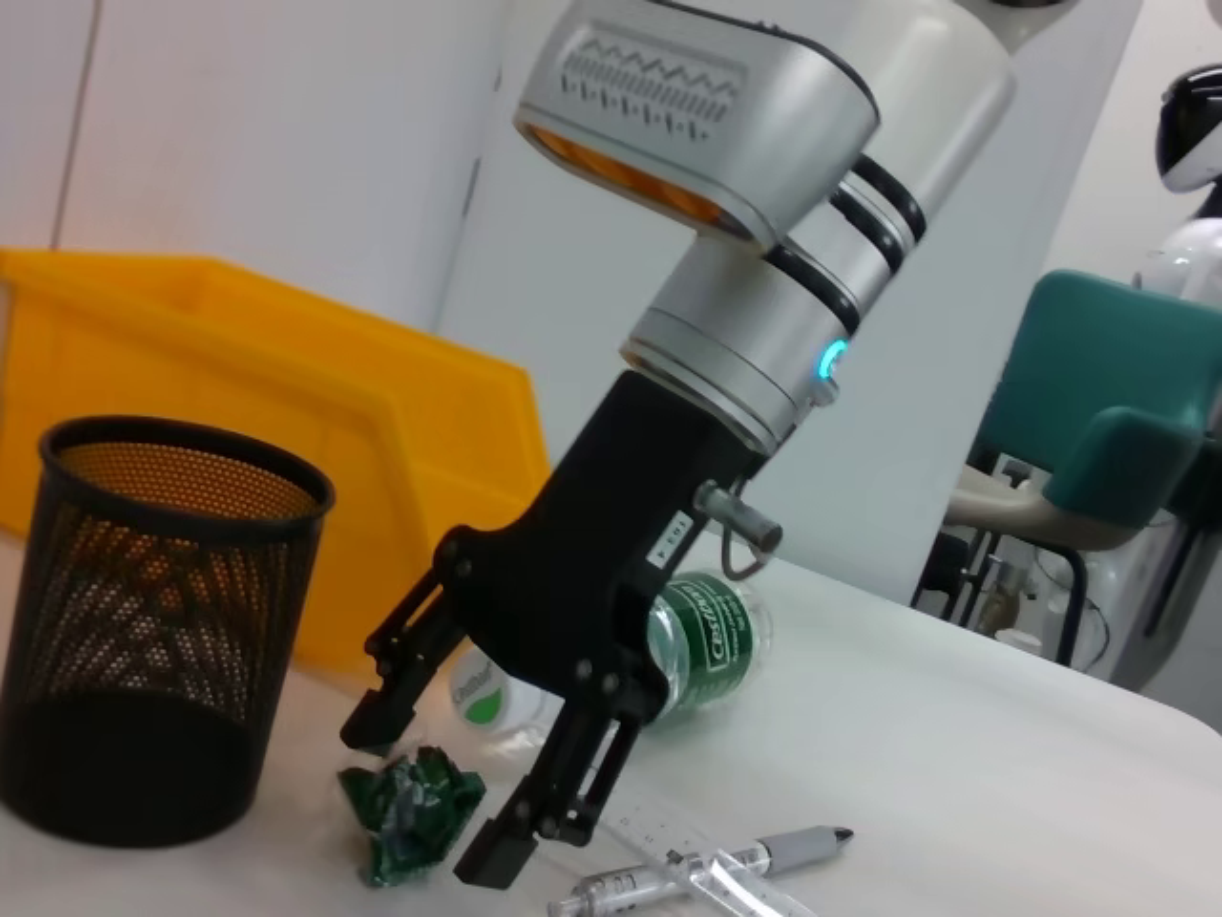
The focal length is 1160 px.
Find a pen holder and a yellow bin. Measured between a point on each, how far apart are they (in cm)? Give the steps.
Pen holder: at (172, 549), depth ≈ 31.3 cm
Yellow bin: at (422, 425), depth ≈ 56.5 cm
Offset in the image plane ≈ 5.0 cm
Depth offset = 56.5 - 31.3 = 25.2 cm
Straight-line distance = sqrt(offset in the image plane^2 + depth offset^2) = sqrt(5.0^2 + 25.2^2) = 25.7 cm
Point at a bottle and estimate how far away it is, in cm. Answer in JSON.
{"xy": [711, 625], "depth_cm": 50.4}
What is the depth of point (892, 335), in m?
0.81
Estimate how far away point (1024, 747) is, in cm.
61.5
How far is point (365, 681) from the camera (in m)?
0.47
